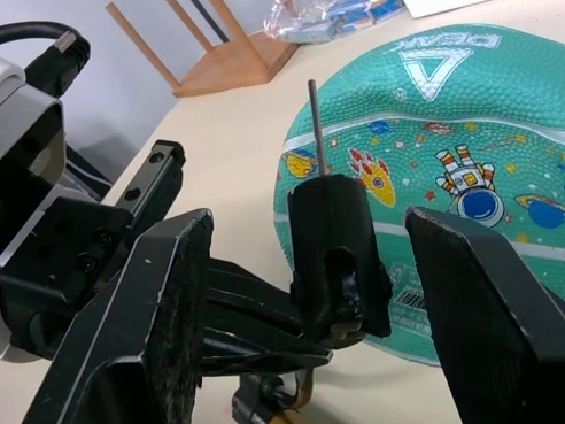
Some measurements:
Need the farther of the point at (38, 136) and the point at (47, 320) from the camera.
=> point at (47, 320)
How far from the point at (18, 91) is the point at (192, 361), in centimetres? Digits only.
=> 9
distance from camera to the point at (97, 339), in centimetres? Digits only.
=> 6
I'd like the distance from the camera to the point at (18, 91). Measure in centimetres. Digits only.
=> 12
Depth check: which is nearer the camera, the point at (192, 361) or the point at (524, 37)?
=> point at (192, 361)
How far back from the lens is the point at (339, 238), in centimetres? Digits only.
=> 9
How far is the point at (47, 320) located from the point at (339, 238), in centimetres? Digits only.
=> 11
